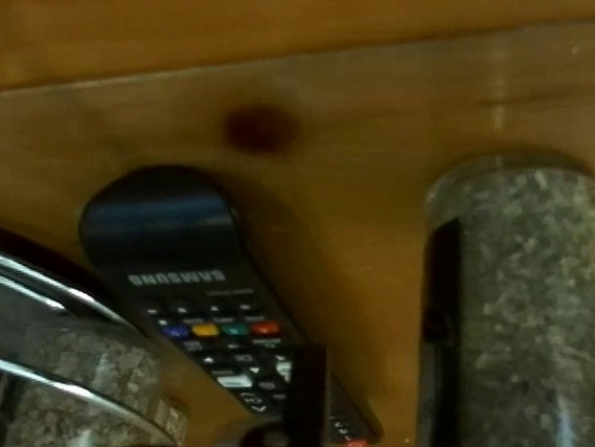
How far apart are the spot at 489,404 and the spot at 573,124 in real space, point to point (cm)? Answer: 6.0 cm or so.
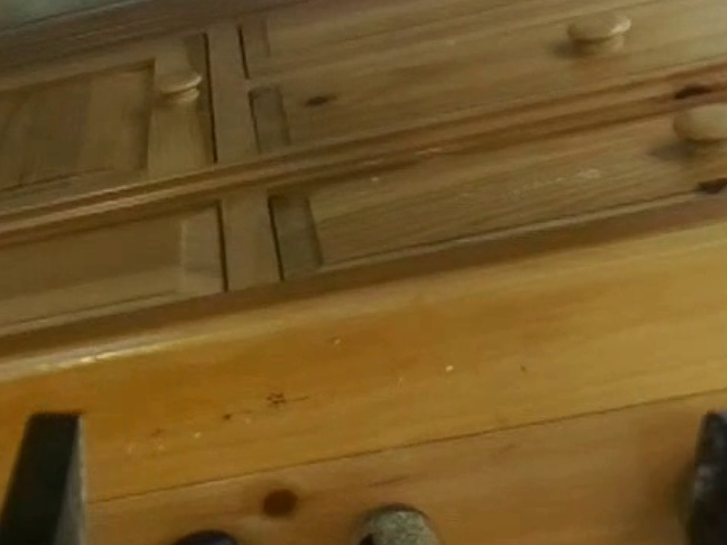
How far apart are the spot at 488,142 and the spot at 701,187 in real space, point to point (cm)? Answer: 14.7 cm or so.
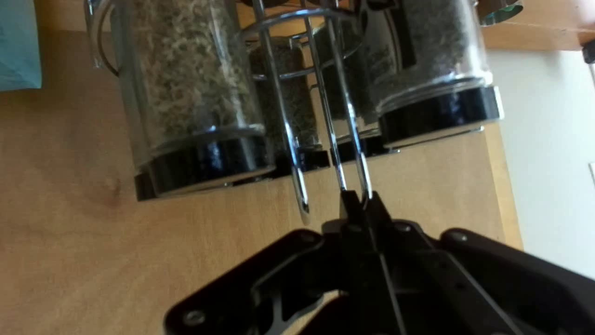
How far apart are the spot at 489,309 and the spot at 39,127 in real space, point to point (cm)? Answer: 36.6 cm or so.
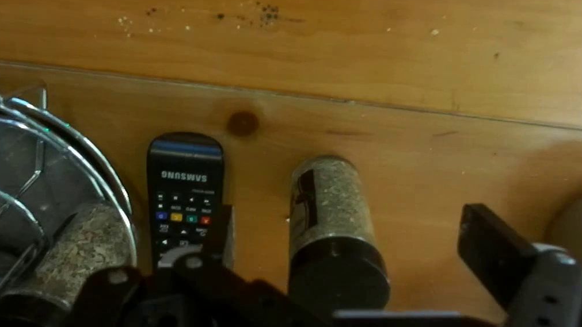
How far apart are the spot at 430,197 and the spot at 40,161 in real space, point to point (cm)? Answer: 23.4 cm or so.
